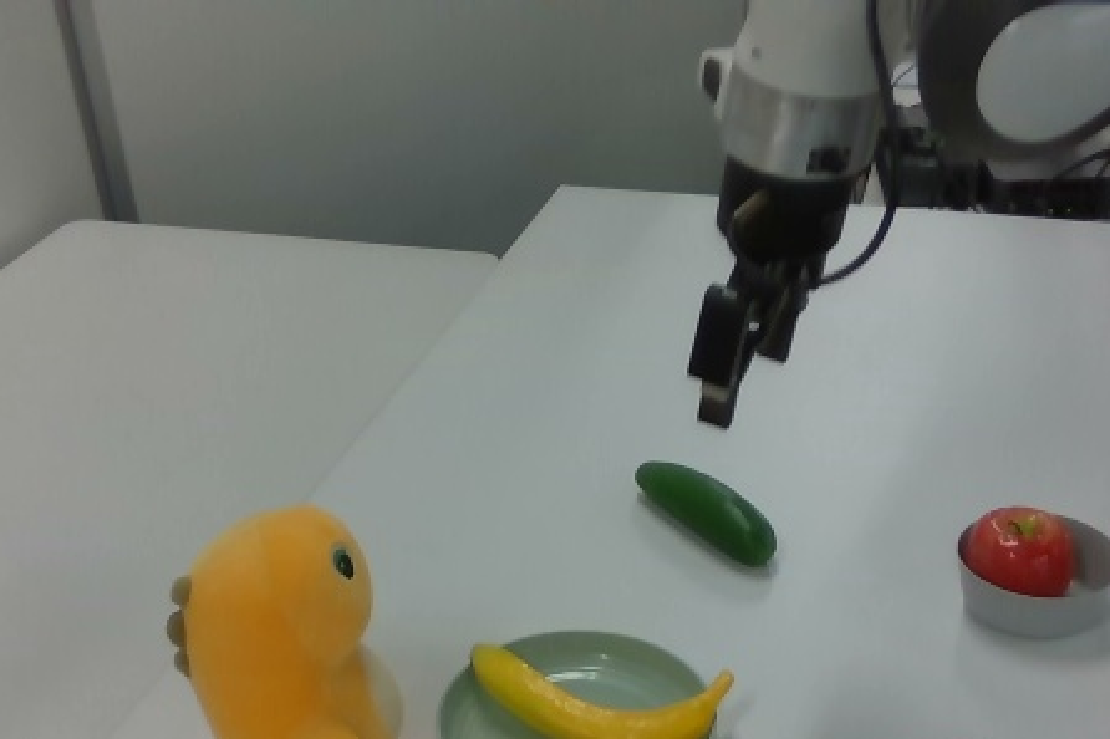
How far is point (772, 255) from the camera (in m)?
0.89
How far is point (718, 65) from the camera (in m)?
0.89
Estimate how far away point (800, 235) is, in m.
0.88
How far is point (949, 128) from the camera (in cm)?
75.1
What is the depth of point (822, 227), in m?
0.88
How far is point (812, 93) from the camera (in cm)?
81.2
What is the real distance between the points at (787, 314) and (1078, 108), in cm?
29.1
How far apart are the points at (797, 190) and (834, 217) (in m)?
0.03
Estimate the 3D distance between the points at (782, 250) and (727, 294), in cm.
4.1
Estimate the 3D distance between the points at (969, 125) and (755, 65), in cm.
13.6
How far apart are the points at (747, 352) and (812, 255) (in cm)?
6.9
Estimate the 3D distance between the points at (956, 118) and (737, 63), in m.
0.15
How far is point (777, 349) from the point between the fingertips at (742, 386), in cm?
4.4
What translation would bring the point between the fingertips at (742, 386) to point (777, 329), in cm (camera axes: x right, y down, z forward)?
2.5, -4.0, 1.3
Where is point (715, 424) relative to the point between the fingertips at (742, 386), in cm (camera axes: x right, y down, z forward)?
-2.4, 2.9, -4.0
